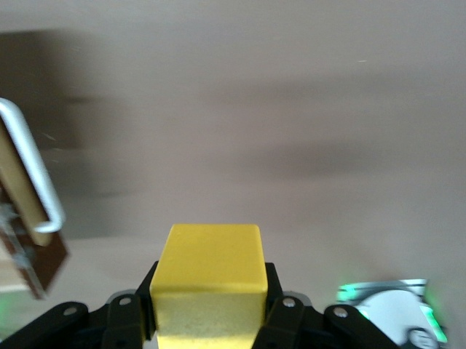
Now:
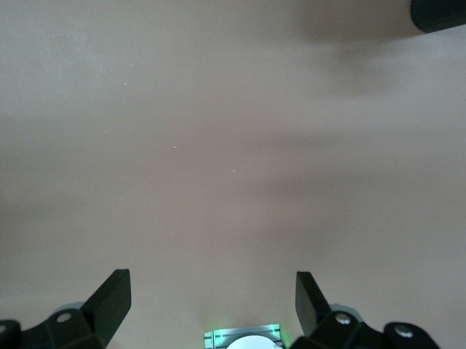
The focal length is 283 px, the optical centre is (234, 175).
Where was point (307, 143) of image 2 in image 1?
out of view
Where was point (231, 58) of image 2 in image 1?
out of view
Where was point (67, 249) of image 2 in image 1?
[209, 194]
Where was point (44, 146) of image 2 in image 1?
[194, 60]
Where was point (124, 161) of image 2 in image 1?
[294, 80]
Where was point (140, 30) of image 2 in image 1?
out of view
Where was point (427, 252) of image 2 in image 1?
out of view
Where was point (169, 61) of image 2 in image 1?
out of view
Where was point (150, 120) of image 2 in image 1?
[339, 17]
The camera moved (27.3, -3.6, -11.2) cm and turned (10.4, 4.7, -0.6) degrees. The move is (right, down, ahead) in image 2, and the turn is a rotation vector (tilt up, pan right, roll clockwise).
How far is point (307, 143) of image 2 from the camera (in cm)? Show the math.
Match in image 1: out of view, so can't triangulate
Estimated depth ~ 58.5 cm
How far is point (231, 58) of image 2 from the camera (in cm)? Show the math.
Match in image 1: out of view, so can't triangulate
Estimated depth ~ 51.9 cm
